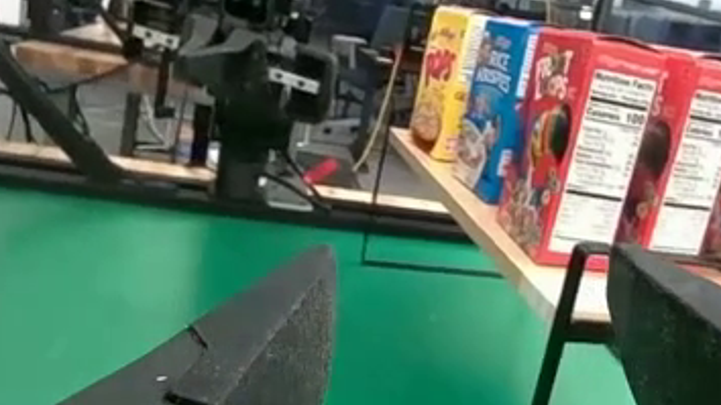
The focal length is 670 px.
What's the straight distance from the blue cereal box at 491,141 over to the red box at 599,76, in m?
The distance is about 0.148 meters.
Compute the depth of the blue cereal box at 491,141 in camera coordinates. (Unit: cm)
The depth is 46.9 centimeters.
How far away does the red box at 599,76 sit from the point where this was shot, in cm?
Approximately 32.9 centimeters.
